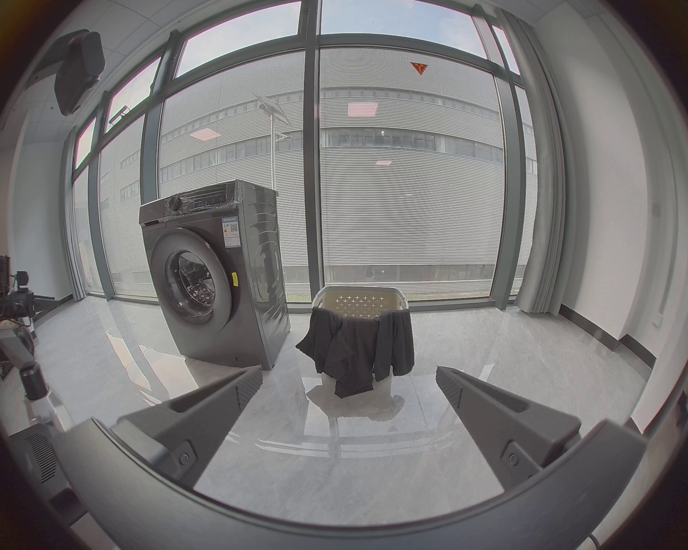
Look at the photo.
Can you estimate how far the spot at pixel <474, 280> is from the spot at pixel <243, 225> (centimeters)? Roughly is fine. 161 cm.
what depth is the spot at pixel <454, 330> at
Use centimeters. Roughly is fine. 106 cm.
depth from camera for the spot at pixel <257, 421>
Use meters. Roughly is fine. 0.54 m.
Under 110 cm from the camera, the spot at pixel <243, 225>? Yes.
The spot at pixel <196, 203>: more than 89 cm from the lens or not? No.
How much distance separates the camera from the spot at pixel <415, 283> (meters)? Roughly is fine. 1.34 m.
